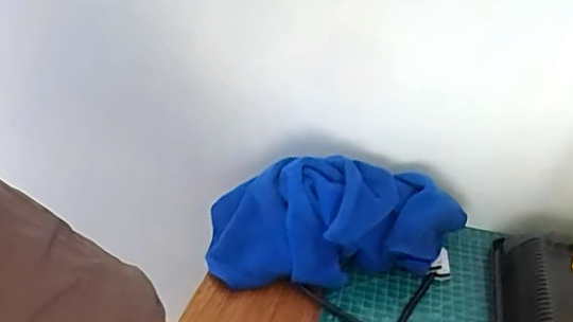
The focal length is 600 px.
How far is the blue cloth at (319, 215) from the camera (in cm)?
56.3
